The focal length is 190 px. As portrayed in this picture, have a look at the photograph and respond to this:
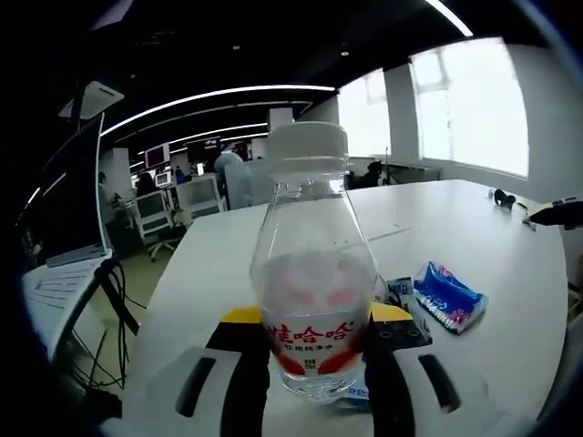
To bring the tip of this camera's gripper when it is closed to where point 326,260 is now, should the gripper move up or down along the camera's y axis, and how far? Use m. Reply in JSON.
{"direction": "up", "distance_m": 0.038}

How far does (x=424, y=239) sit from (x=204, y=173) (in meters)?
3.26

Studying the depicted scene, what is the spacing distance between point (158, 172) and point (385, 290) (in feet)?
11.57

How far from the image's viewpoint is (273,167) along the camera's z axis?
0.07 m

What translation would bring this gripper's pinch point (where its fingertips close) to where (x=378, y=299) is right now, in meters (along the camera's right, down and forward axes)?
(0.088, 0.043, 0.095)

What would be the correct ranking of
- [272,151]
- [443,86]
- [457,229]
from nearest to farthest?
1. [272,151]
2. [457,229]
3. [443,86]

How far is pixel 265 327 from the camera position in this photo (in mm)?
79

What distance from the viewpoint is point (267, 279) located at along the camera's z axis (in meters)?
0.07

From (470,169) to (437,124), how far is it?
807 millimetres

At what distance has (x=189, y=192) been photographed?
2.08 metres

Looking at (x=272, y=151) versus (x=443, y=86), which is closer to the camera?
(x=272, y=151)

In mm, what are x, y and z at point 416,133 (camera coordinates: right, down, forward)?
(1603, -1370, 2359)

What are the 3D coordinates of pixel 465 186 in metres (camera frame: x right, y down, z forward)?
(1.262, -0.311, 1.181)

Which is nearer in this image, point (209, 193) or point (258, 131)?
point (209, 193)

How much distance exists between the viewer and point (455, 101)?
63.10 inches

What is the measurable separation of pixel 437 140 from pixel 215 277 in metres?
2.96

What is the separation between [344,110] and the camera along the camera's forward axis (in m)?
3.89

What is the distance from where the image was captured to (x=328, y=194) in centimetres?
6.8

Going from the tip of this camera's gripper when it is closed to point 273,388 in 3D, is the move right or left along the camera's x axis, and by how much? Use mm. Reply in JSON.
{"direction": "left", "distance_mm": 40}

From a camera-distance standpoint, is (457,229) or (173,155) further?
(173,155)

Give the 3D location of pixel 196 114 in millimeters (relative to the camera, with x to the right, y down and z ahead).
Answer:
(-3006, -2896, 3813)

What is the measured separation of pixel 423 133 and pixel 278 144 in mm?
3115

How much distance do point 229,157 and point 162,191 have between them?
1010mm

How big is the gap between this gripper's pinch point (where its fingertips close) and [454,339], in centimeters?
24.0

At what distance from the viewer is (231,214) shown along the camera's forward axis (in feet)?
2.80

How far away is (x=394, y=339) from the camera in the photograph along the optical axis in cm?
6.3

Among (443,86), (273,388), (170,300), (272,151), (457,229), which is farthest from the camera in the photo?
(443,86)
